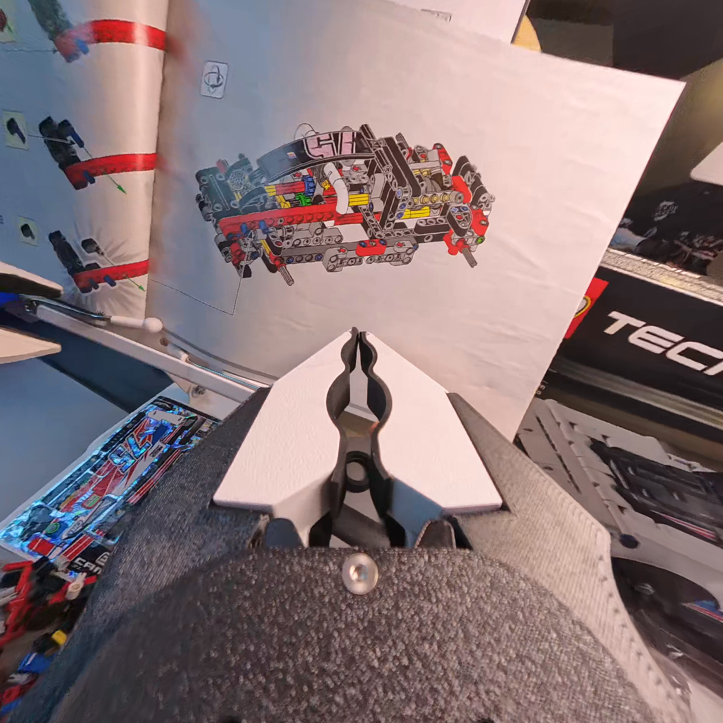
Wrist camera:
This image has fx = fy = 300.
Q: Calculate the distance from the spot at pixel (405, 645) to the spot at pixel (699, 556). I need it in centimeters. Format: JSON
A: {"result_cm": 29}
Q: What depth does the camera see the spot at pixel (655, 534) at? I need it in centimeters. Format: JSON
A: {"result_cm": 21}
Q: how far past the spot at pixel (431, 409) is the spot at pixel (139, 112), depth-wise
I need it in centimeters. Format: JSON
A: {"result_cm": 7}
Q: Taking 30 centimetres as the threshold, is the spot at pixel (77, 55) beyond it from the camera? Format: JSON
A: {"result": false}
Q: Give the 3D distance separating the spot at pixel (77, 55) and the spot at pixel (655, 534). I need it in centimeters. Format: JSON
A: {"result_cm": 45}
Q: Give me the depth of the spot at pixel (130, 147). I need it in centimeters. Format: JSON
A: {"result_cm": 16}
Q: How far away from the viewer does the spot at pixel (405, 645) sit? I need it in centimeters. Format: JSON
A: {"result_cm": 4}
Q: Range to the spot at pixel (699, 556)? I need it in centimeters. Format: JSON
A: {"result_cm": 20}
